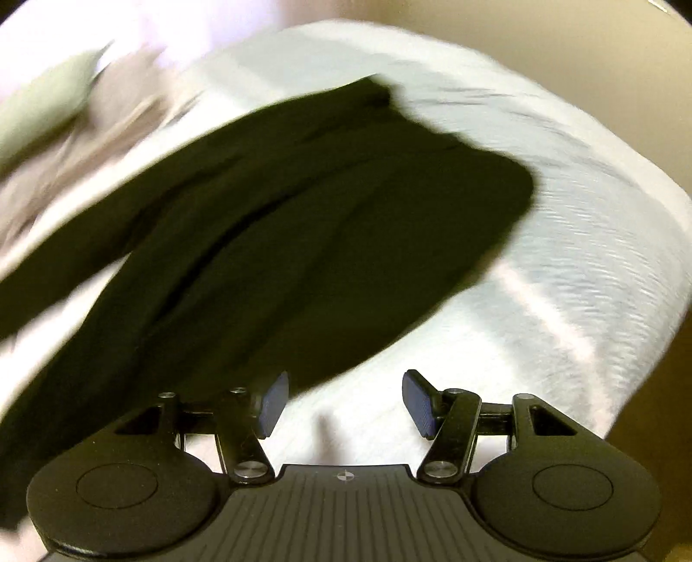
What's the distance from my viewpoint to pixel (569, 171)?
The depth is 342 millimetres.
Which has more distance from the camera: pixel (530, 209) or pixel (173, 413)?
Pixel (530, 209).
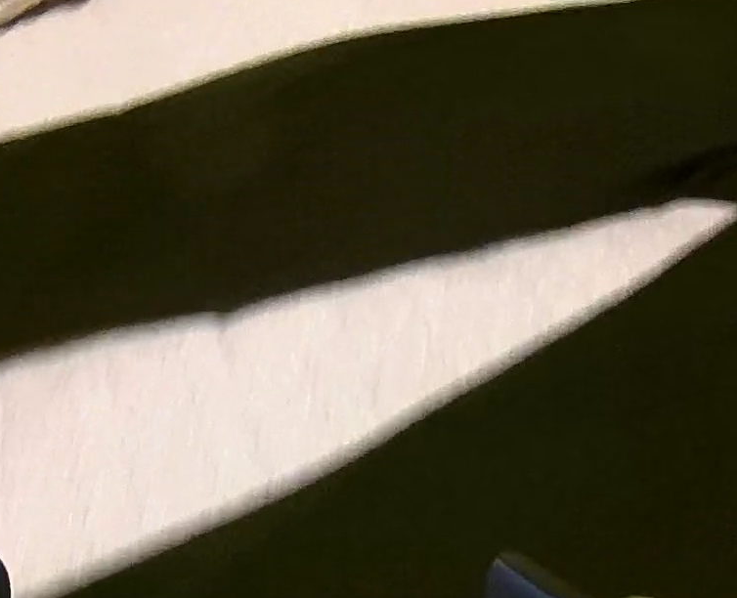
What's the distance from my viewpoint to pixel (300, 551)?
The depth is 338 millimetres.
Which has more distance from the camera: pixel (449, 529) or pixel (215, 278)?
Pixel (215, 278).
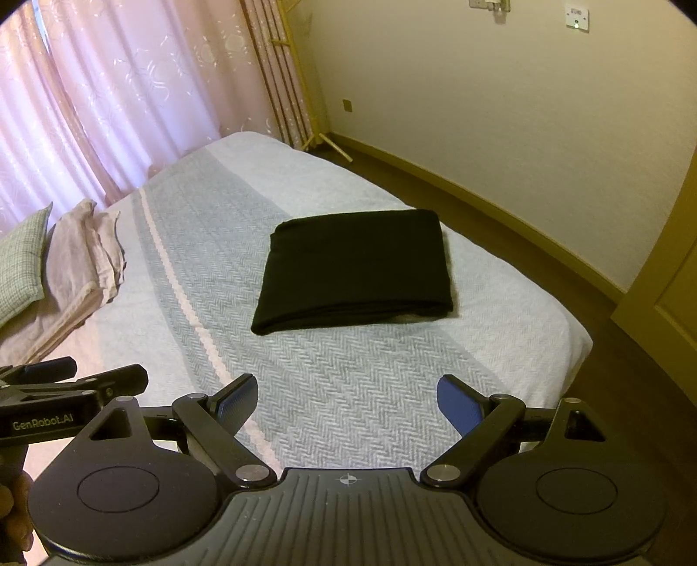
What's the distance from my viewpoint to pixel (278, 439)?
The depth is 448 millimetres.
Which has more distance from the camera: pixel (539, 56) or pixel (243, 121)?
Pixel (243, 121).
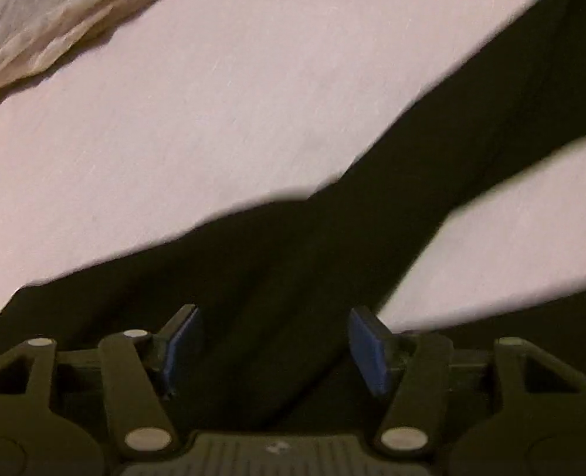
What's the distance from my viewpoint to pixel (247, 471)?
The depth is 61 millimetres.
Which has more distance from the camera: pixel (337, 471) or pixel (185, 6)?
Pixel (185, 6).
